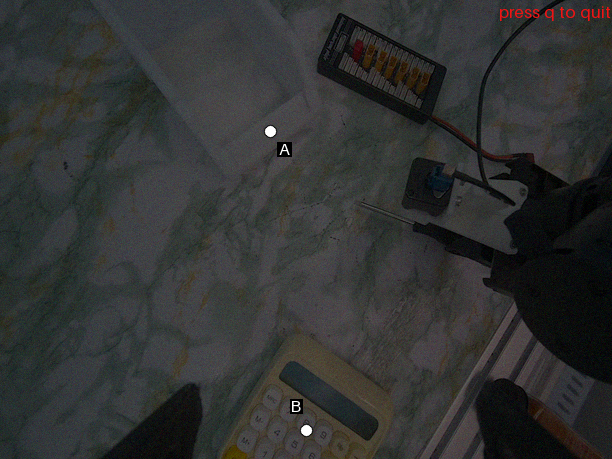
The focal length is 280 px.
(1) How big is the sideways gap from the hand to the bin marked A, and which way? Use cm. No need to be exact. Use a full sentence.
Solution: The lateral offset of the bin marked A from the gripper fingertips is 6 cm to the left.
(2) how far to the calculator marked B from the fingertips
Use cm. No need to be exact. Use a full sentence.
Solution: Measured at the fingertips, my distance to the calculator marked B is 20 cm.
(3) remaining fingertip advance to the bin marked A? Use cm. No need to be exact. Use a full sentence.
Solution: Along the gripper's pointing direction, the bin marked A lies ahead of the fingertips by 23 cm.
